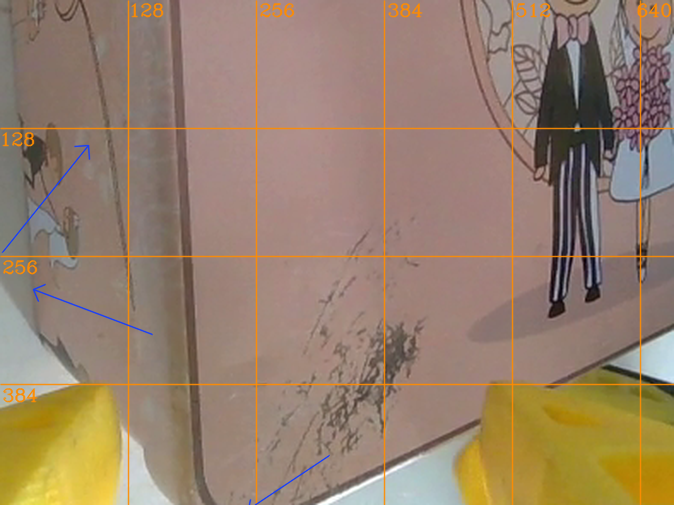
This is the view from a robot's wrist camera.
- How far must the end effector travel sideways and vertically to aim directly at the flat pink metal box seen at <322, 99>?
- 4 mm right, then 34 mm up.
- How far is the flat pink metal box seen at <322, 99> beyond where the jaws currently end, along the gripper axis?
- ~34 mm.
